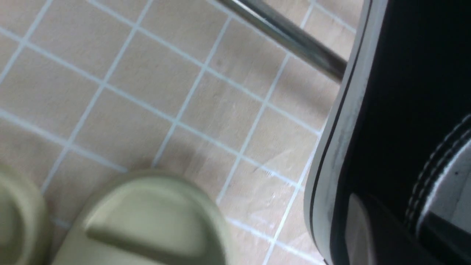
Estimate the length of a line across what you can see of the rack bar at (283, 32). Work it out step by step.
Real span ≈ 1.2 cm
Edges: (277, 42), (291, 21)
Apparent span = √((291 − 277)² + (42 − 21)²) = 25 px
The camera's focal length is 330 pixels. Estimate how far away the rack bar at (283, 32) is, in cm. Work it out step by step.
Distance = focal length × real span ÷ apparent span = 330 × 1.2 ÷ 25 = 15.8 cm
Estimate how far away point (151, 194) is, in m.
0.19
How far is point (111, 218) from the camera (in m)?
0.18
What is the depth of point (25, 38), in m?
0.19
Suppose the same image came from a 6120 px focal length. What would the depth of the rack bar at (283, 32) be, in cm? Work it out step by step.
Distance = focal length × real span ÷ apparent span = 6120 × 1.2 ÷ 25 = 293.8 cm
